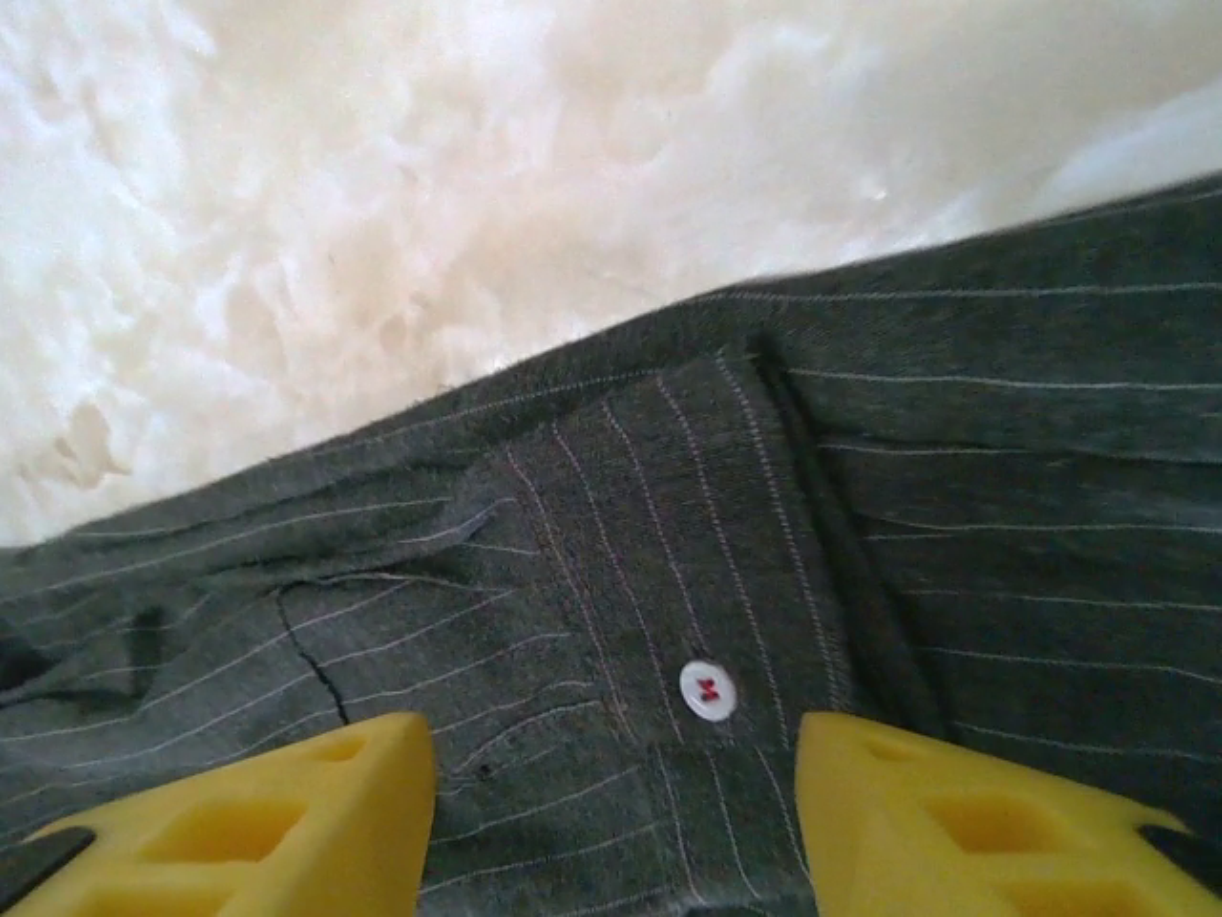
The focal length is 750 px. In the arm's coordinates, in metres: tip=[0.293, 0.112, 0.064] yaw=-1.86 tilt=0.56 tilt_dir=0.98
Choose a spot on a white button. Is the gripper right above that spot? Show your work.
White button: pixel (707, 688)
Where the gripper would land: (742, 609)
Error right in the image ≈ -0.006 m
Error up in the image ≈ -0.018 m
Image right, in the arm's axes = (cos(yaw), sin(yaw)) = (cos(-1.86), sin(-1.86)) = (-0.285, -0.958)
Image up, in the arm's axes = (-sin(yaw), cos(yaw)) = (0.958, -0.285)
Move = error right × image right + error up × image up = -0.006 × (-0.285, -0.958) + (-0.018) × (0.958, -0.285) = (-0.016, 0.011) m
Goal = tip + move = (0.293, 0.112) + (-0.016, 0.011) = (0.277, 0.123) m
Distance to move = √((-0.016)² + 0.011²) = 0.019 m
Lined up (within 0.02 m)? 0.019 < 0.02, so yes
